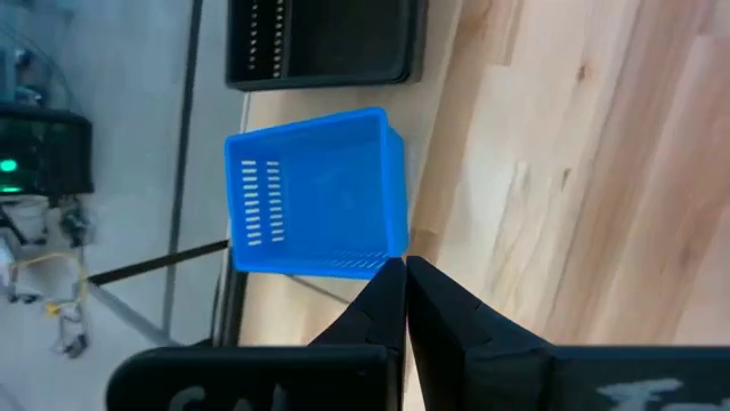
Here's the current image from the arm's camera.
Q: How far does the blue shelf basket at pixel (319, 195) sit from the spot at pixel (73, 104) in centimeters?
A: 279.7
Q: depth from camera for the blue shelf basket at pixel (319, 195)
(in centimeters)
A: 33.6
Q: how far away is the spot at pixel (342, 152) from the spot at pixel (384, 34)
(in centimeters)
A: 9.9
